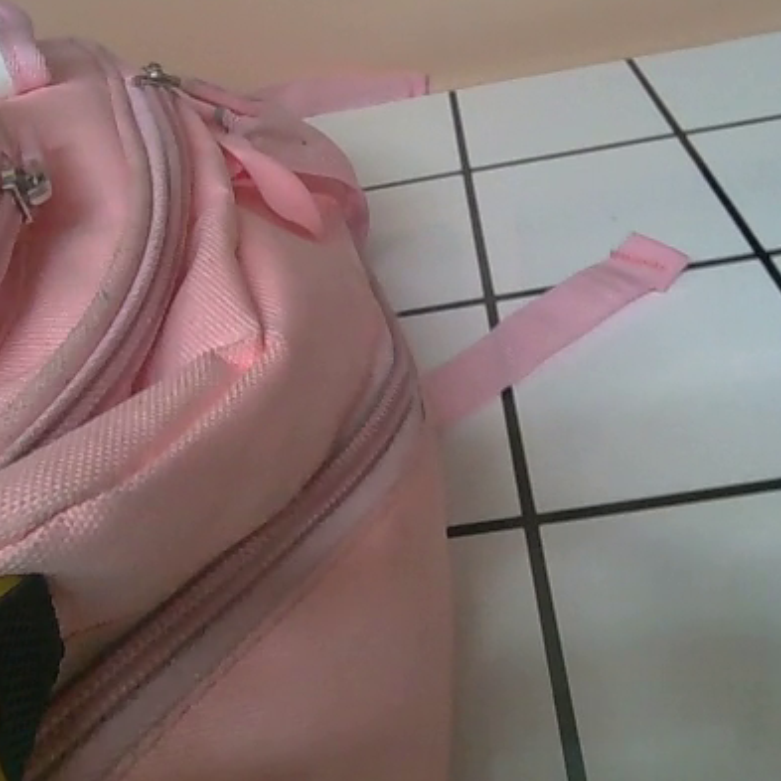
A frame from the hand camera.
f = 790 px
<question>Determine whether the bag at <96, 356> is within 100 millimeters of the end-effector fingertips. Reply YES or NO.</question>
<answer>YES.</answer>
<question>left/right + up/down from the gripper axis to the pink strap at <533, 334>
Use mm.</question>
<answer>right 38 / down 52</answer>
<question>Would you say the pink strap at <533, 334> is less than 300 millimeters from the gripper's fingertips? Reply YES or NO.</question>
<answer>YES.</answer>
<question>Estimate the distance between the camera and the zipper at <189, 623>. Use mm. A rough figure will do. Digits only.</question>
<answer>115</answer>
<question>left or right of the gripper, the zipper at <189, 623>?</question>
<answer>left</answer>
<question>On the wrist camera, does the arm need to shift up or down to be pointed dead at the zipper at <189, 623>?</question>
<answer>down</answer>
